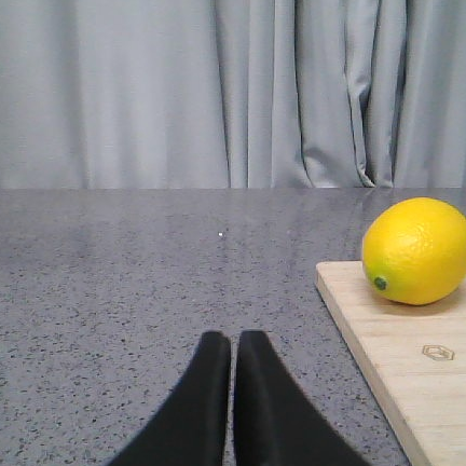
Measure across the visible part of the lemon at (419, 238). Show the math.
Actual size ≈ 7.4 cm
Opposite edges: (407, 302), (428, 197)
Size in pixels = √((428 − 407)² + (302 − 197)²) = 107 px
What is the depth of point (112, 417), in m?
0.274
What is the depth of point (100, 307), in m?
0.391
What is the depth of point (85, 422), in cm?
27.0
